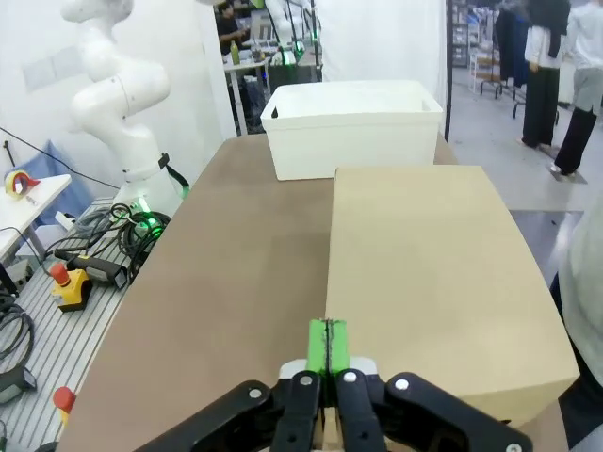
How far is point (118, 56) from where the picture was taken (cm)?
Estimated at 65.6 centimetres.
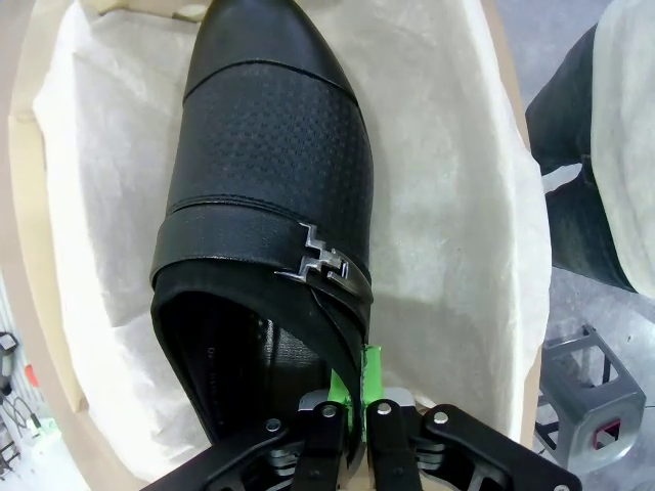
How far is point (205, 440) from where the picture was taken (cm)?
Estimated at 20.2 centimetres.
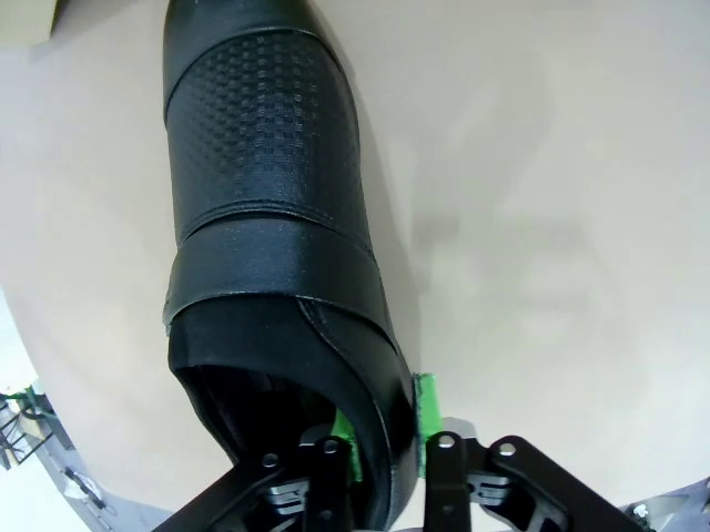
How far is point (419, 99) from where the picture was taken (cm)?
Estimated at 16.1 centimetres.
